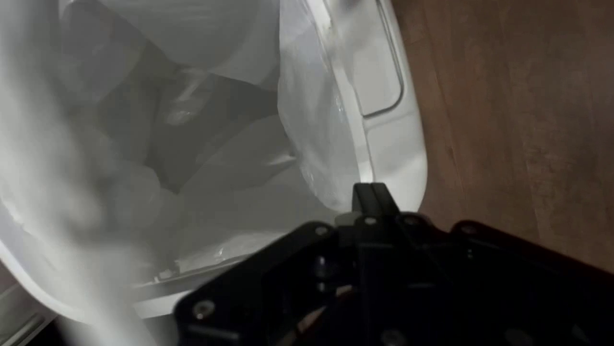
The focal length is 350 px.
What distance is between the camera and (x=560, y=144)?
2.737ft

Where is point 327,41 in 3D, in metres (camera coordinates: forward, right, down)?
(0.238, 0.013, -0.090)

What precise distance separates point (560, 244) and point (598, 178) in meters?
0.189

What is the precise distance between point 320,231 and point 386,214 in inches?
1.29

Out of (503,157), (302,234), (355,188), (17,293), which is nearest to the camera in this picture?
(302,234)

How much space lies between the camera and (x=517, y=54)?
788 millimetres

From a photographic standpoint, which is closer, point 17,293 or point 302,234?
point 302,234

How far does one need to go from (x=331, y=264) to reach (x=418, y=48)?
0.797 m

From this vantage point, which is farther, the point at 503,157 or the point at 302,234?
the point at 503,157

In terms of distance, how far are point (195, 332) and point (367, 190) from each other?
0.101 m

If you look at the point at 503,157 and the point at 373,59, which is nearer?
the point at 373,59

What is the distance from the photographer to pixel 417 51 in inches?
31.96

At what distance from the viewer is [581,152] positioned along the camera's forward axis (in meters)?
0.833

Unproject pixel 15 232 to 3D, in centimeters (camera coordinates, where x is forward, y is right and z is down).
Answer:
(28.5, -23.7, 4.7)

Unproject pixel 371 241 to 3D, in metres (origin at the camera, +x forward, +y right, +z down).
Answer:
(0.111, 0.020, 0.021)

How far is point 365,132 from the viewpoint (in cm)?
25.6

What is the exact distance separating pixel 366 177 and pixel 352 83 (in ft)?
0.224

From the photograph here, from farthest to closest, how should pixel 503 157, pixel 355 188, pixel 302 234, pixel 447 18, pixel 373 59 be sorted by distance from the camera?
pixel 503 157, pixel 447 18, pixel 373 59, pixel 355 188, pixel 302 234

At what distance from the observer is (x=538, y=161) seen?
0.852 m

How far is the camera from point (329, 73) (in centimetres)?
24.6

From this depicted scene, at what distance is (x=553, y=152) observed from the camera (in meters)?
0.841

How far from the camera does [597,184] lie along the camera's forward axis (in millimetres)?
851

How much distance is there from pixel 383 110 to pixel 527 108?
0.734 m
